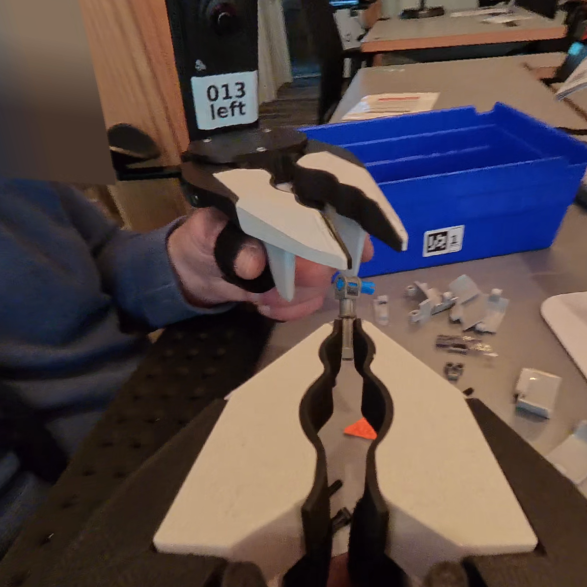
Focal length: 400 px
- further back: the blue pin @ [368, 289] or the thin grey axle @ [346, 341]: blue pin
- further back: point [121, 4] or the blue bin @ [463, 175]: point [121, 4]
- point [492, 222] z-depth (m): 0.395
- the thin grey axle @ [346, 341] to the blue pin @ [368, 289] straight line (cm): 3.1
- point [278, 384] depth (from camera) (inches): 3.9
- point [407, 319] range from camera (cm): 36.1
